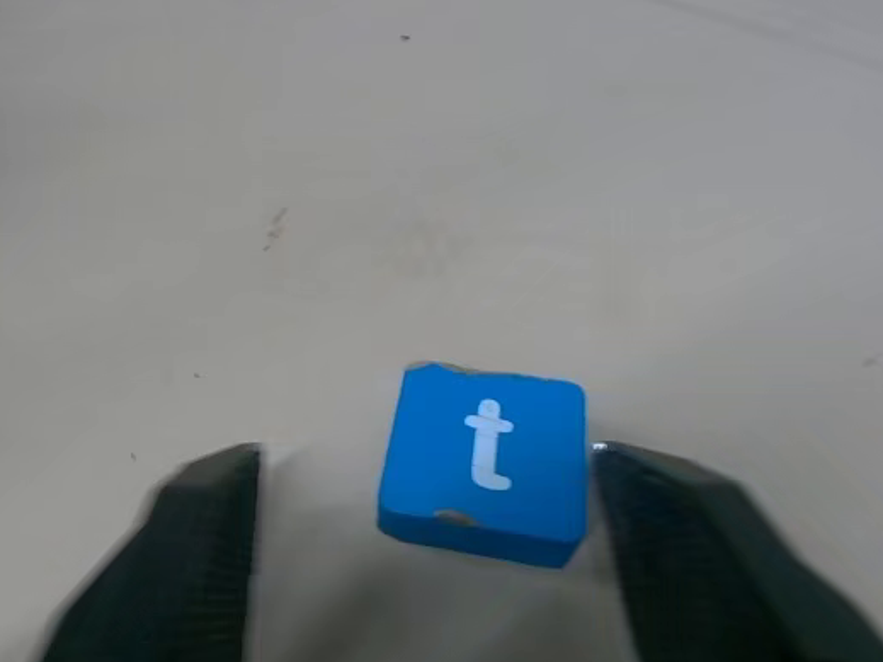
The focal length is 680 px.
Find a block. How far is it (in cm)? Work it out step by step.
Location: (485, 456)
Opposite edges: (388, 446), (586, 479)
Apparent size = √((586 − 388)² + (479 − 446)²) = 201 px
Actual size ≈ 3.1 cm
Depth = focal length × actual size / apparent size = 680 × 3.1 / 201 = 10.5 cm
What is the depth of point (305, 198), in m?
0.17
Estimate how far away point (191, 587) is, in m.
0.07
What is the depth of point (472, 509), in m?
0.10
